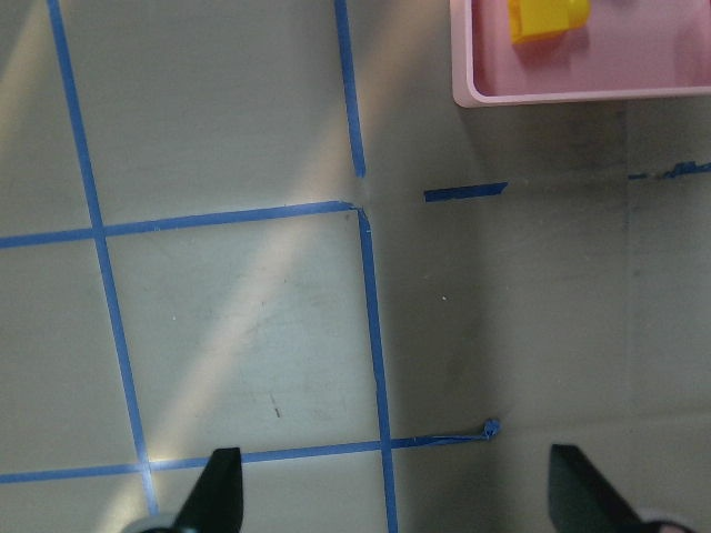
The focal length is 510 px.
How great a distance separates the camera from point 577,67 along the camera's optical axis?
437mm

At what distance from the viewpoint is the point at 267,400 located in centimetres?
49.8

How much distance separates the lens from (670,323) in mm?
482

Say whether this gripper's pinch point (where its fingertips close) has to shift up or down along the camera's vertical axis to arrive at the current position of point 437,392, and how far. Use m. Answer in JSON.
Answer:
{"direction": "down", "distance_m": 0.064}

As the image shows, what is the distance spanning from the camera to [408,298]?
0.478 meters

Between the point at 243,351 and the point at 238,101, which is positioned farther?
the point at 243,351

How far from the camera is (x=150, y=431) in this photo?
505 millimetres

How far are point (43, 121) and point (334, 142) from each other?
0.256 m

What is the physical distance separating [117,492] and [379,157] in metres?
0.424

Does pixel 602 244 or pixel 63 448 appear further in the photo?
pixel 63 448

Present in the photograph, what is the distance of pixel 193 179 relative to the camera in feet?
1.504

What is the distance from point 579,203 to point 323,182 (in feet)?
0.753

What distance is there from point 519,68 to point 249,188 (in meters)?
0.256

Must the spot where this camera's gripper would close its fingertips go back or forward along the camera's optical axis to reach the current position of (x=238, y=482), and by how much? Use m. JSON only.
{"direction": "back", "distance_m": 0.019}

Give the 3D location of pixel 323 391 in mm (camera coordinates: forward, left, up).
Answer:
(496, 35, -122)

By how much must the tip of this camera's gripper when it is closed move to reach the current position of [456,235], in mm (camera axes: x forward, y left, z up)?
(306, -75, 85)

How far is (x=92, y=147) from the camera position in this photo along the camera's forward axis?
1.487 feet

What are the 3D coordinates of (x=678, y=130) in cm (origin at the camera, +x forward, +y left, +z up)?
(44.7, -27.8, 11.8)

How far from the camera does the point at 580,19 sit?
0.412 m

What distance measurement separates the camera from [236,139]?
1.481 feet

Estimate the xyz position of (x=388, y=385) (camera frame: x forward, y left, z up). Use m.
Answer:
(0.495, -0.027, -0.116)

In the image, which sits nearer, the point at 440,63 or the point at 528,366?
the point at 440,63

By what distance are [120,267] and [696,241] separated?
0.528 metres

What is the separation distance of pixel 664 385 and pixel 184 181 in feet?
1.609

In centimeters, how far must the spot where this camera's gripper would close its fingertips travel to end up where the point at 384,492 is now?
39.6
